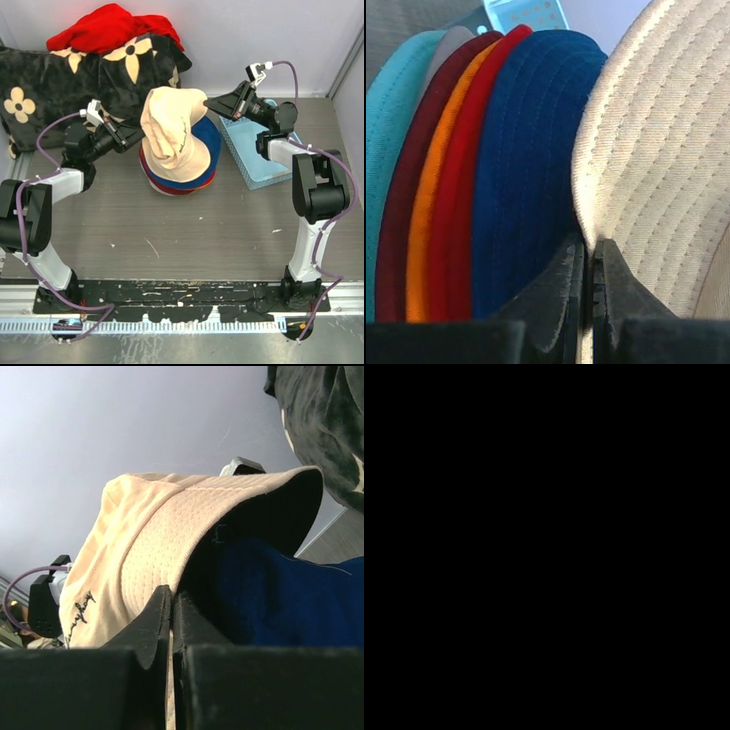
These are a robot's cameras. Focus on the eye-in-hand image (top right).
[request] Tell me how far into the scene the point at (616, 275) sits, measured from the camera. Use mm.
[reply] Looks like 104 mm.
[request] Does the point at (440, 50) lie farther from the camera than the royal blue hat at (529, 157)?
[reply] yes
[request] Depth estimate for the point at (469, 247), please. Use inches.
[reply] Looks like 6.0 in.
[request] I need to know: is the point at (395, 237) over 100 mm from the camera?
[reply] yes
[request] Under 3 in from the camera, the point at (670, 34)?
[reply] no
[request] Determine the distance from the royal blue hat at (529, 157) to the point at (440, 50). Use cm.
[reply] The distance is about 6.3 cm.
